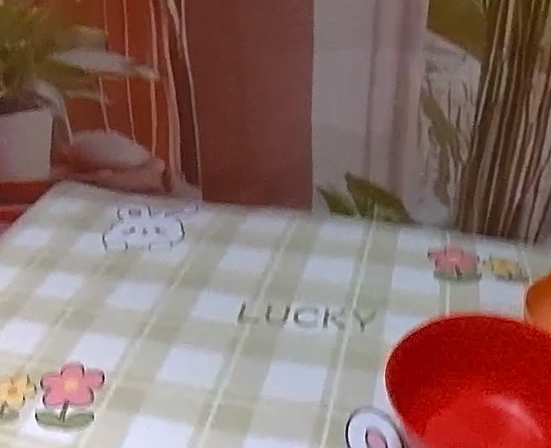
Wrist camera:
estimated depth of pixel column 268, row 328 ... 40 cm
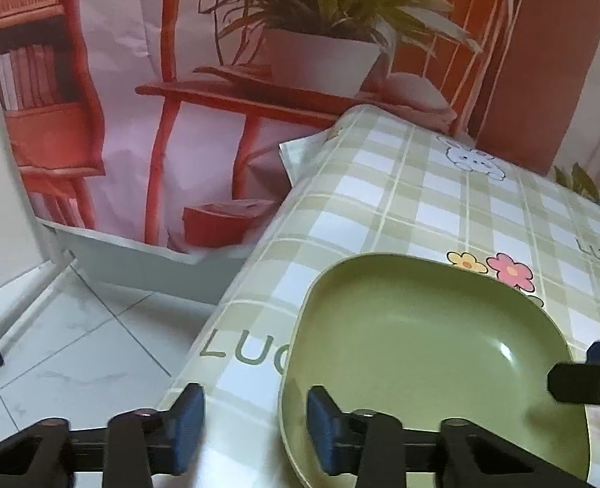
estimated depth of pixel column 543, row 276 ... 29 cm
